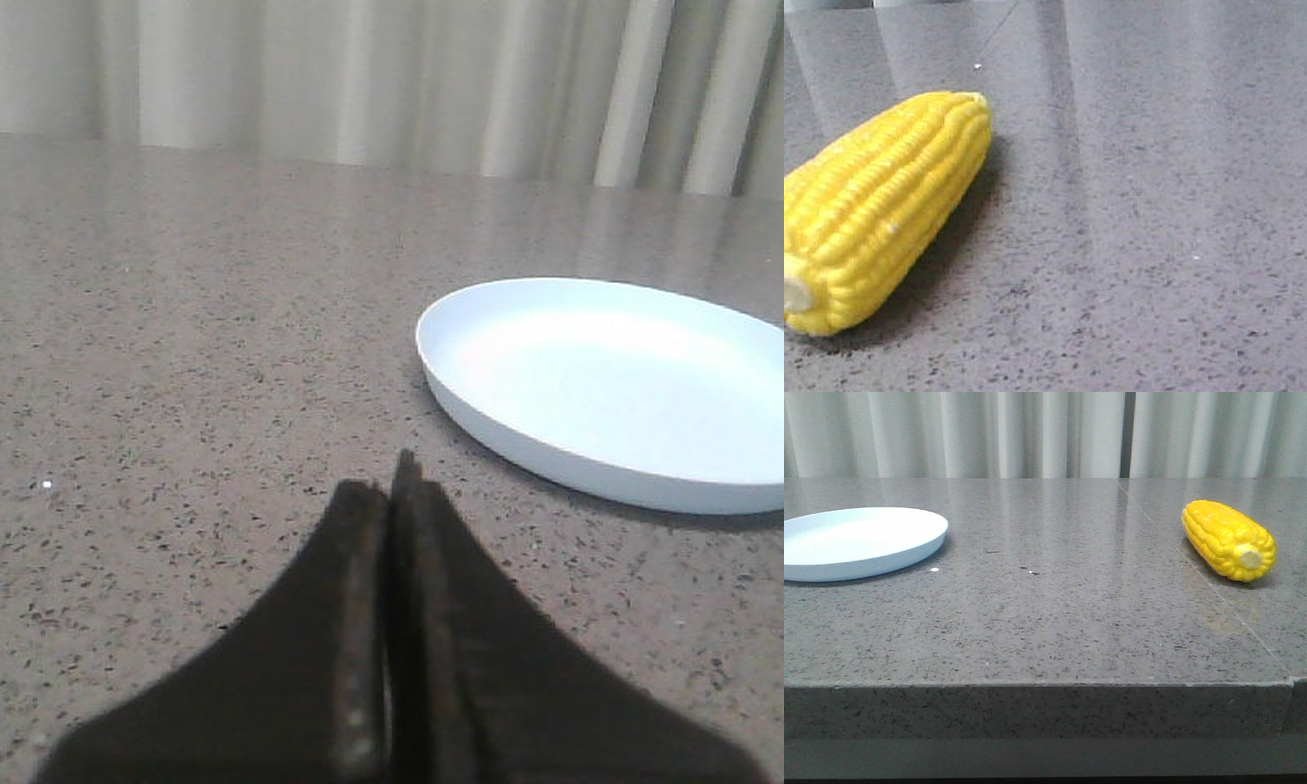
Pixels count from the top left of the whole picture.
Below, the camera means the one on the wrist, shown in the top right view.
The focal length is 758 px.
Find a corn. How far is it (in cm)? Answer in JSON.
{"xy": [864, 212], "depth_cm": 24.6}
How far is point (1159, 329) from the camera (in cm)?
24.9
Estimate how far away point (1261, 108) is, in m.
0.415
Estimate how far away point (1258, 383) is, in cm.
22.3
